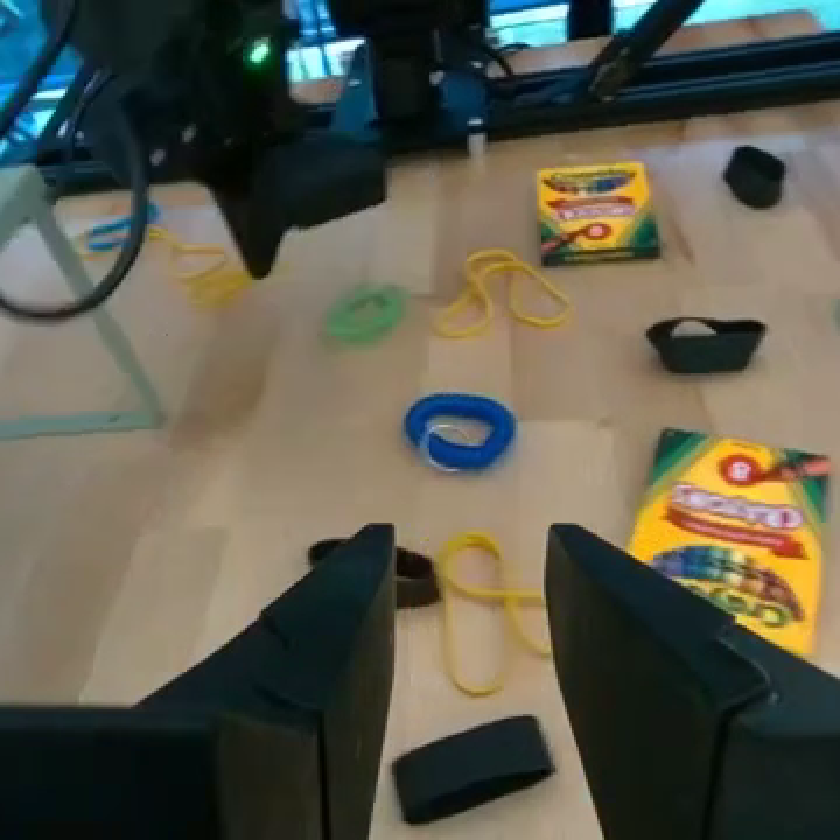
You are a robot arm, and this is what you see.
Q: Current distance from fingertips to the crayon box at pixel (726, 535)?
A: 234 millimeters
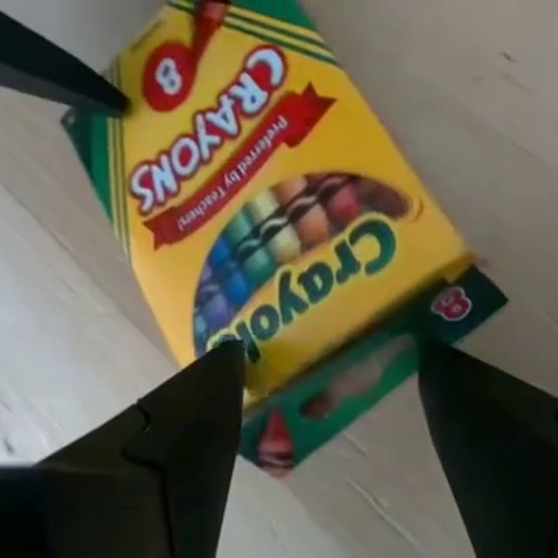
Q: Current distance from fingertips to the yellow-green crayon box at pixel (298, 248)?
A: 26 millimeters
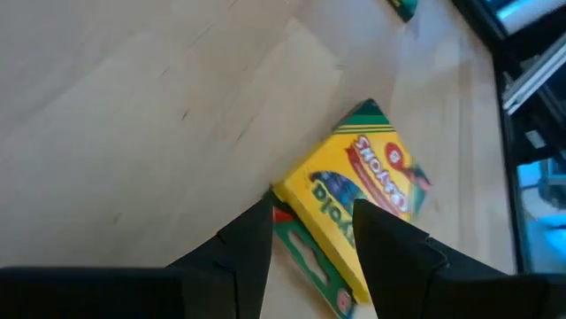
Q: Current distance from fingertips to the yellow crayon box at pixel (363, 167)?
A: 57 millimeters
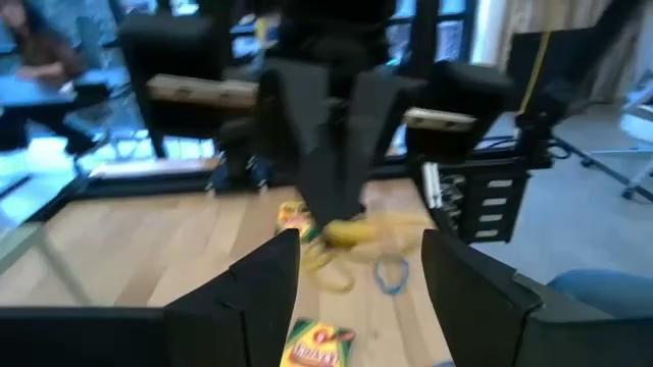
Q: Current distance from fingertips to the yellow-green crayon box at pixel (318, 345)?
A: 301 millimeters
